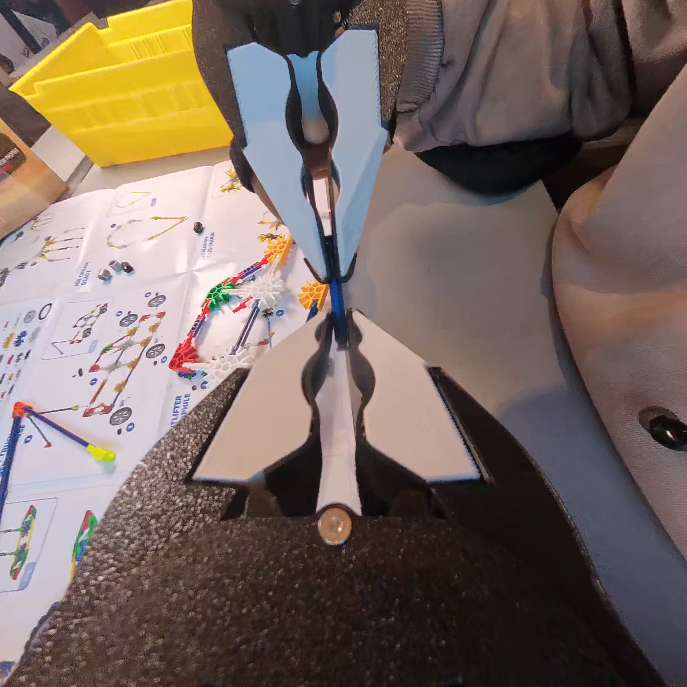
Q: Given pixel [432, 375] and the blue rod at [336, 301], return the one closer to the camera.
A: Pixel [432, 375]
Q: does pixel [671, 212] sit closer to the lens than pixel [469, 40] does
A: Yes
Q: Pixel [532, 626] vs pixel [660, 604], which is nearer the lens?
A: Pixel [532, 626]
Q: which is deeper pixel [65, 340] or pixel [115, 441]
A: Pixel [65, 340]
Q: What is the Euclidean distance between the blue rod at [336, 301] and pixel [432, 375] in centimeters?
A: About 6.2 cm
